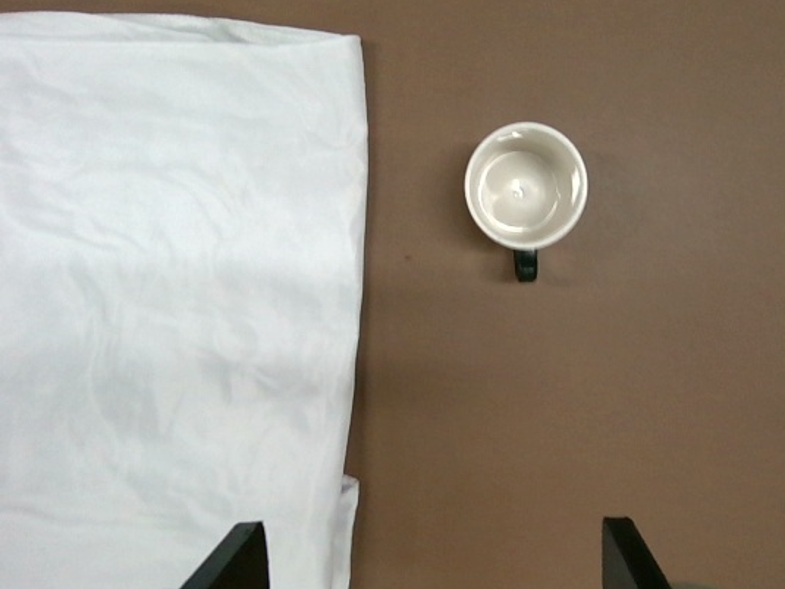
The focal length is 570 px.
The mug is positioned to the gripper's right.
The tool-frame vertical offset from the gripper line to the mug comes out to 153 mm up.
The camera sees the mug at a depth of 510 mm.
